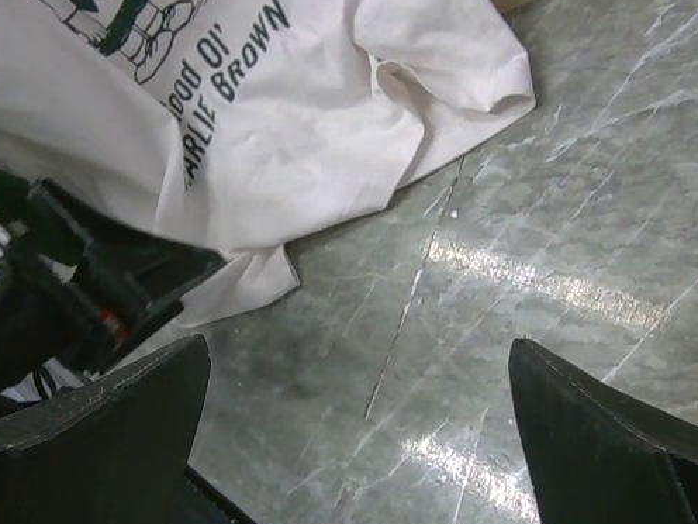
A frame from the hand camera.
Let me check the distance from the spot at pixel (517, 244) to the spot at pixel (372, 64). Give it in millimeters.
171
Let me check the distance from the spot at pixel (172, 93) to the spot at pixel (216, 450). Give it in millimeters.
300
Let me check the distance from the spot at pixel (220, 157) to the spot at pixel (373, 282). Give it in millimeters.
176
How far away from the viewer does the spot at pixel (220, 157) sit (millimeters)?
465
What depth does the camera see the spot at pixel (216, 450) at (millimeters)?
443
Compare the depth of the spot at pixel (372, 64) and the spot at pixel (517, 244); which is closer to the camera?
spot at pixel (517, 244)
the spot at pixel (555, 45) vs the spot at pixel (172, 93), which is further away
spot at pixel (172, 93)
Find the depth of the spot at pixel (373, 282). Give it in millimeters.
391
